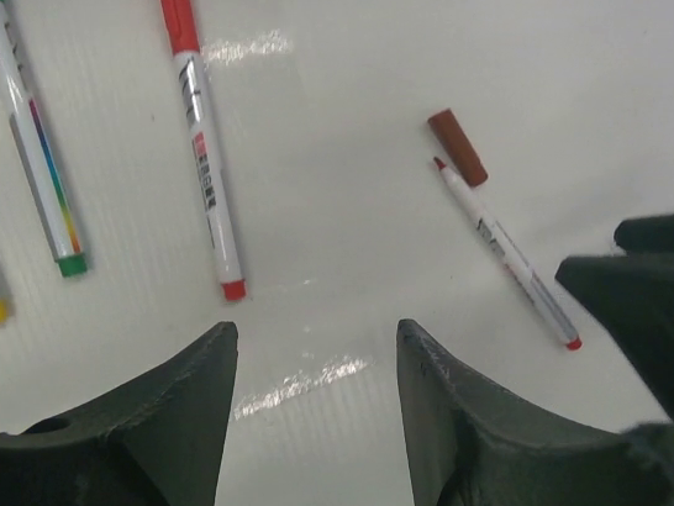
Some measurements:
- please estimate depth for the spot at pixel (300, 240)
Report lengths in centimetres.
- 21.3 cm
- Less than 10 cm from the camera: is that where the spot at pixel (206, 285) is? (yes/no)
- no
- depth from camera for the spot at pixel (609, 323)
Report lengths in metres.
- 0.173 m
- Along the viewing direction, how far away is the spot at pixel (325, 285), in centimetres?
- 21.8 cm
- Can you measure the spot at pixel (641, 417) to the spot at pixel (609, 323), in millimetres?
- 167 mm
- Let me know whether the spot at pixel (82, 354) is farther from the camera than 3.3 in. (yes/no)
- yes
